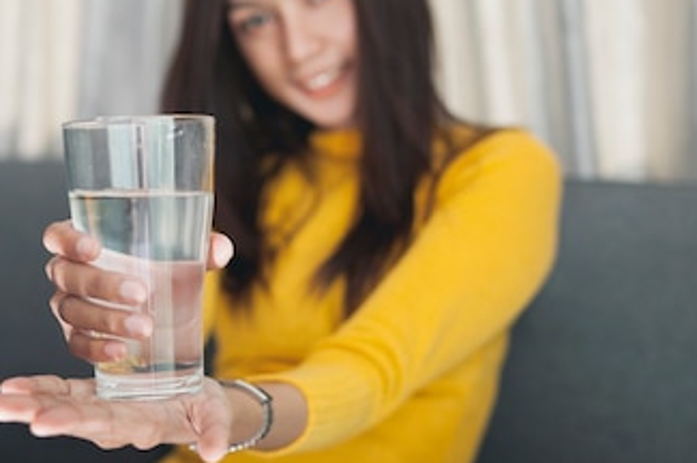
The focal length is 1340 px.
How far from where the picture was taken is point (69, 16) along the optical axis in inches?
91.8

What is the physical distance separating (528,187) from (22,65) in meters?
1.34

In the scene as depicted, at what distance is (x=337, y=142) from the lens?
1.52 meters

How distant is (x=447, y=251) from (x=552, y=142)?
26.7 inches

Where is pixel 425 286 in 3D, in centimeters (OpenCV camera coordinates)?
(7, 5, 119)

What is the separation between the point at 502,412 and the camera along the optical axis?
4.81 ft

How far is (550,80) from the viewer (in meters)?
1.86

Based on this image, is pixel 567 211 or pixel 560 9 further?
pixel 560 9

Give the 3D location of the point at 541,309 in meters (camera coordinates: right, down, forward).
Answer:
(0.21, 0.08, 1.47)

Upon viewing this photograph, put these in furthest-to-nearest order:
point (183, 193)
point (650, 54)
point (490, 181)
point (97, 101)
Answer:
point (97, 101) > point (650, 54) > point (490, 181) > point (183, 193)

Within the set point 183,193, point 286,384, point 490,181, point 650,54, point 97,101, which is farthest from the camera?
point 97,101

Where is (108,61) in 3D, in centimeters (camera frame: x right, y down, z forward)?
(-40, -29, 223)

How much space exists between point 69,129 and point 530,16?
3.85ft

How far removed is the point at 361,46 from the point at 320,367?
1.56 feet

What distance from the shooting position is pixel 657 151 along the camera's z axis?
176cm

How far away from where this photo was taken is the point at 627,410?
4.63 ft

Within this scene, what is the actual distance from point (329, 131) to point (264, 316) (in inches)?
9.3

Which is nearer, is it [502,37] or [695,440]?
[695,440]

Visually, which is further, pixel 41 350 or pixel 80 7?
pixel 80 7

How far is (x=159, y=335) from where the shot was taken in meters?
0.79

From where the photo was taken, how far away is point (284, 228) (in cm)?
150

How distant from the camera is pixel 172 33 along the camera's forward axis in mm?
2200

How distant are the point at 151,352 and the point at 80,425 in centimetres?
6
